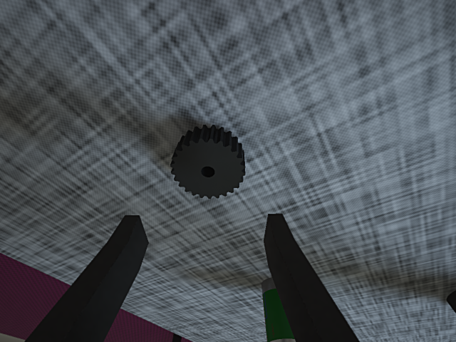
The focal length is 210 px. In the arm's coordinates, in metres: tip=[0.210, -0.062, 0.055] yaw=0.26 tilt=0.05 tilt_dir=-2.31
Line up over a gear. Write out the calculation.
Gear: at (210, 156)
Spot straight below the gripper: (214, 158)
Gap right in the image: about -0.001 m
Gap up in the image: about 0.016 m
Image right, in the arm's axes = (cos(yaw), sin(yaw)) = (cos(0.26), sin(0.26)) = (0.966, 0.257)
Image up, in the arm's axes = (-sin(yaw), cos(yaw)) = (-0.257, 0.966)
Move = gap right * image right + gap up * image up = -0.001 * (0.966, 0.257) + 0.016 * (-0.257, 0.966) = (-0.005, 0.015) m
New position = tip + move = (0.210, -0.062) + (-0.005, 0.015) = (0.205, -0.047) m
Length of the move = sqrt((-0.005)^2 + 0.015^2) = 0.016 m
Lined up before moving (within 0.02 m)? 0.016 < 0.02, so yes
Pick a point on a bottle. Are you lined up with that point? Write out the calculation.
Bottle: at (275, 314)
Spot straight below the gripper: (214, 158)
Gap right in the image: about 0.071 m
Gap up in the image: about -0.193 m
Image right, in the arm's axes = (cos(yaw), sin(yaw)) = (cos(0.26), sin(0.26)) = (0.966, 0.257)
Image up, in the arm's axes = (-sin(yaw), cos(yaw)) = (-0.257, 0.966)
Move = gap right * image right + gap up * image up = 0.071 * (0.966, 0.257) + (-0.193) * (-0.257, 0.966) = (0.118, -0.168) m
New position = tip + move = (0.210, -0.062) + (0.118, -0.168) = (0.328, -0.230) m
Length of the move = sqrt(0.118^2 + (-0.168)^2) = 0.205 m
Lined up (within 0.02 m)? 0.205 >= 0.02, so no
